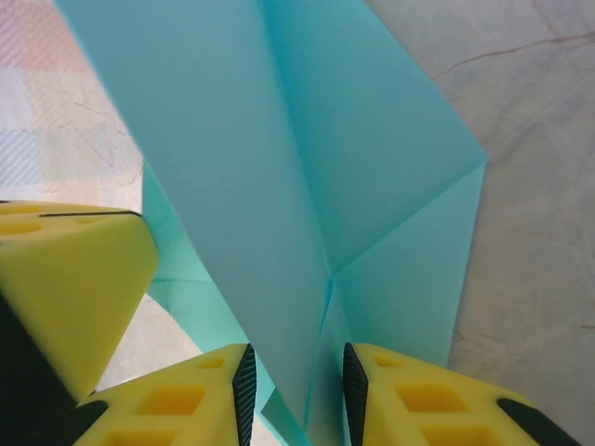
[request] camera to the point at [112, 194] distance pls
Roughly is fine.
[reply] Maybe 206 mm.
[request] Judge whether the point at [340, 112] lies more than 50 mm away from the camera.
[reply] yes
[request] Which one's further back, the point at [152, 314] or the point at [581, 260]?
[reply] The point at [152, 314] is further.
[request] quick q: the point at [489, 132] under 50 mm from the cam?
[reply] no
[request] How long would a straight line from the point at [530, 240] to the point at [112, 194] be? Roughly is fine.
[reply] Looks like 202 mm.
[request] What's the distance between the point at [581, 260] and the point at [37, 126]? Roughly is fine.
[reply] Best guess: 346 mm.
